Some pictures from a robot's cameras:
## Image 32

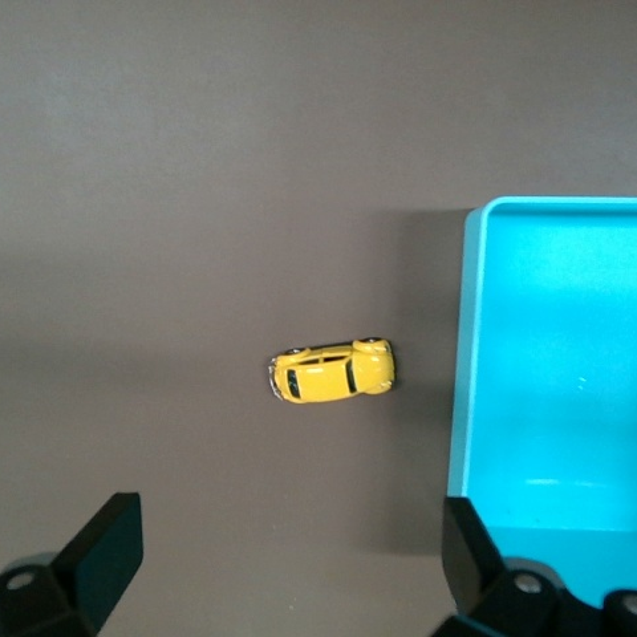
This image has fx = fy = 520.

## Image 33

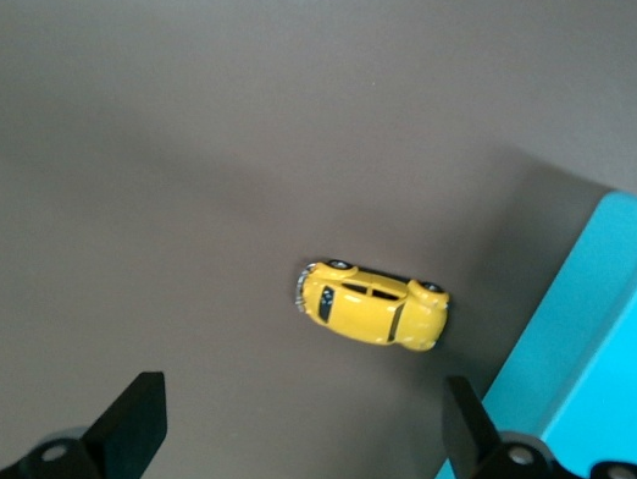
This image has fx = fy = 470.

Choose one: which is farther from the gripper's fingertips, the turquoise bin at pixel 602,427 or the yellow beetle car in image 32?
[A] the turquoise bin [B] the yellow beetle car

[A]

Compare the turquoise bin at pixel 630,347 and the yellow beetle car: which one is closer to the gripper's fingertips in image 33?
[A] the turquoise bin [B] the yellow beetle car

[B]

